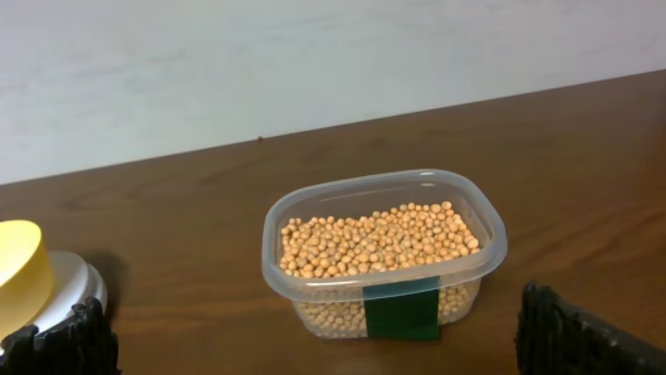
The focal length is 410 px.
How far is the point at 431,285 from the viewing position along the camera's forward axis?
24.2cm

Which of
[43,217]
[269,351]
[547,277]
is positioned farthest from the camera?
[43,217]

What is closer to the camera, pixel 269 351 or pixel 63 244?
pixel 269 351

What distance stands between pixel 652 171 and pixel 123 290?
0.522 metres

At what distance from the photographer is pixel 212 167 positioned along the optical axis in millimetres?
555

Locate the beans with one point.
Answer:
[375,237]

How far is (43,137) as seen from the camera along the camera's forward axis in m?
0.578

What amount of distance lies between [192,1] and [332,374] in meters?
0.473

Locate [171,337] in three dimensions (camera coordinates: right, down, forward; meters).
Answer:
(-0.128, 0.118, 0.311)

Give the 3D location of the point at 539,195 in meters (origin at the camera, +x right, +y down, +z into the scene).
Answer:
(0.200, 0.008, 0.410)

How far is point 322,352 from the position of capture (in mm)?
285

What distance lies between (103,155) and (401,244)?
514 millimetres

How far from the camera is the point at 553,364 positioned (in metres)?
0.079

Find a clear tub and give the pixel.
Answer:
(460,276)

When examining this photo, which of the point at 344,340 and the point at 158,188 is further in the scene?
the point at 158,188

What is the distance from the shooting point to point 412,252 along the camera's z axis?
0.288m

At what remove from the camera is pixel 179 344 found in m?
0.304

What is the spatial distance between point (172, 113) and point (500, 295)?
488 mm

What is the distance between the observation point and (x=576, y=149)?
0.476 metres
